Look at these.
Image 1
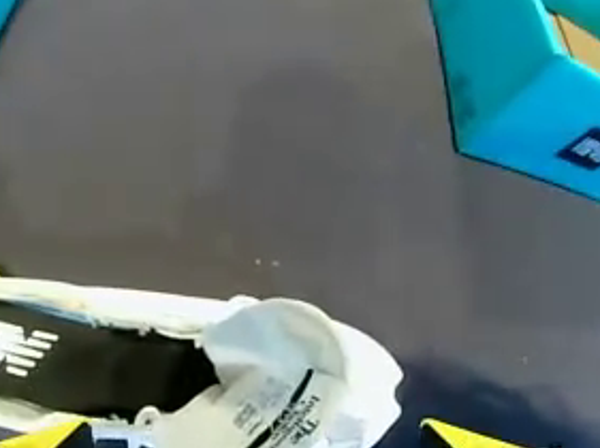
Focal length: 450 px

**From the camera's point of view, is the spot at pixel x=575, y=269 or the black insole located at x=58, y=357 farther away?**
the spot at pixel x=575, y=269

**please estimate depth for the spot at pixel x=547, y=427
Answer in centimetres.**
around 30.7 cm

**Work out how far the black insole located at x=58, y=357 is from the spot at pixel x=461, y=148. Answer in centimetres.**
around 33.8 cm

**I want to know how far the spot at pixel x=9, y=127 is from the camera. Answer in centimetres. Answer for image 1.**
around 28.2 cm

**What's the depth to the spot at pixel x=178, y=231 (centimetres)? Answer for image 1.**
around 28.8 cm

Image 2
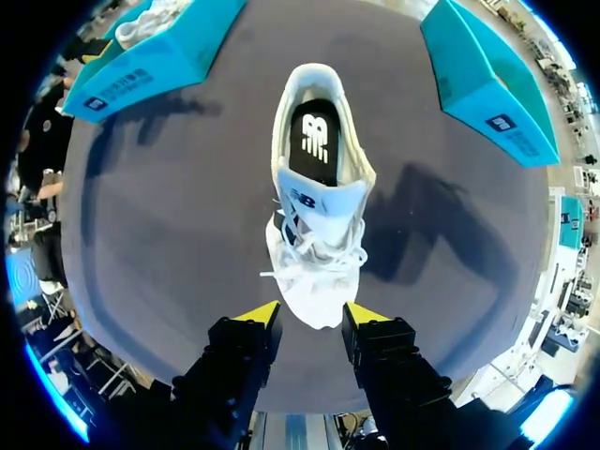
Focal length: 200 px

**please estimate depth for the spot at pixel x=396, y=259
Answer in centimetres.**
around 26.9 cm

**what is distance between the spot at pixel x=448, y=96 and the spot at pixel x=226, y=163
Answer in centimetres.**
around 37.9 cm

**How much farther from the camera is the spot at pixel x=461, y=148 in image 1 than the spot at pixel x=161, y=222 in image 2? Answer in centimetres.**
12.4 cm

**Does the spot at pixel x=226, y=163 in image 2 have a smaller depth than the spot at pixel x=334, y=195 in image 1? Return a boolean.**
true

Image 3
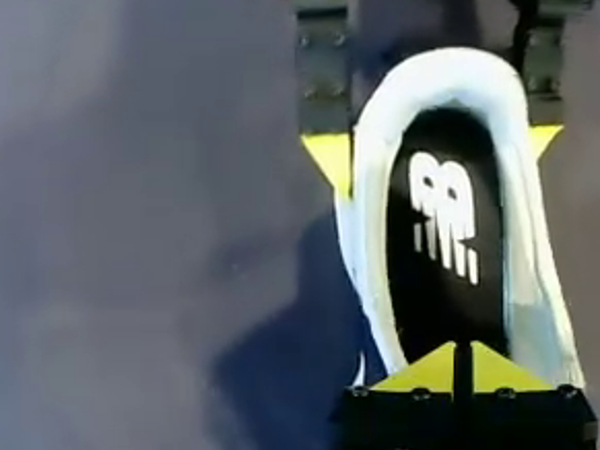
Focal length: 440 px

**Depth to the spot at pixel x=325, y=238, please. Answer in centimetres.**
around 23.4 cm

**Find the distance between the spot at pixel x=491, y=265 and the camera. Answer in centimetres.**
around 18.2 cm

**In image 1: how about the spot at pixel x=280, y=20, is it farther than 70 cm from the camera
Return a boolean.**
false

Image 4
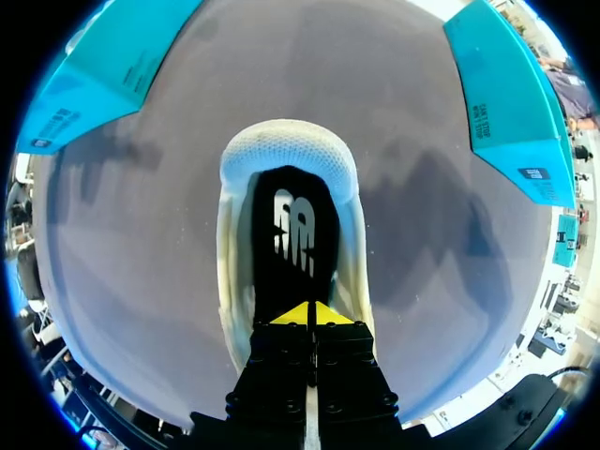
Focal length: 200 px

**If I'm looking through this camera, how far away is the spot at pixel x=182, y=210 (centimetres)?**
around 15.2 cm

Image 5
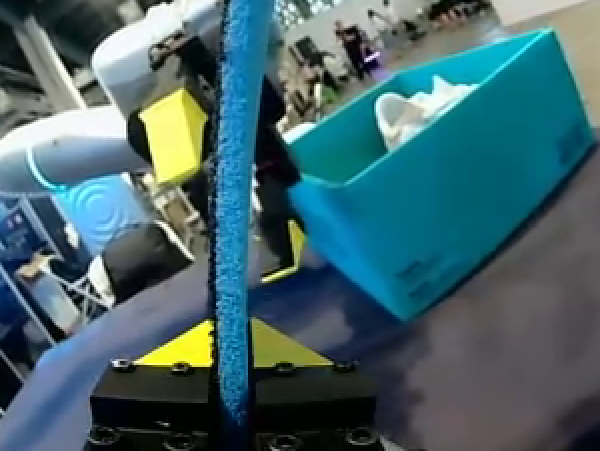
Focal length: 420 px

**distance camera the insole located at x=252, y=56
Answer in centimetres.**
around 6.5 cm

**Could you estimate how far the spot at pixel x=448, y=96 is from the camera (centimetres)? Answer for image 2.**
around 22.2 cm

